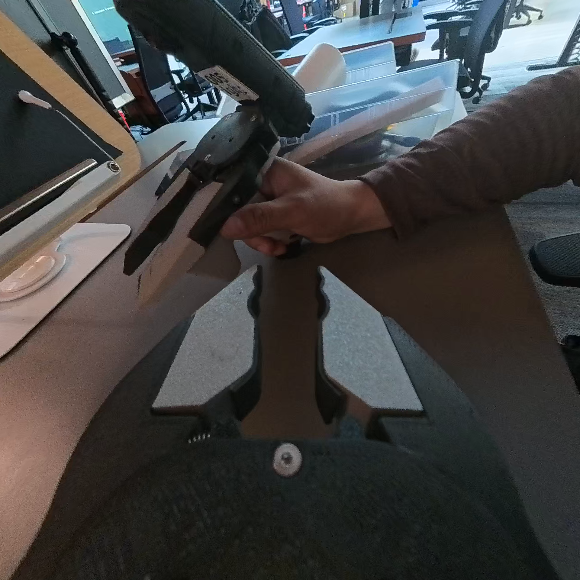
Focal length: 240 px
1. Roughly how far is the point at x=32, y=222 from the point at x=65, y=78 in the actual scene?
approximately 7.7 in
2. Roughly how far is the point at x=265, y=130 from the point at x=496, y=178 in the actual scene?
approximately 8.3 in
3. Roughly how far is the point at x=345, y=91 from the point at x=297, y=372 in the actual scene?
approximately 12.4 in
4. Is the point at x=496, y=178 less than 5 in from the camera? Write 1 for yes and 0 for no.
0
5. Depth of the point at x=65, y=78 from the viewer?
approximately 10.8 in
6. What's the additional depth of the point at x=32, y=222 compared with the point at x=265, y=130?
approximately 2.0 in
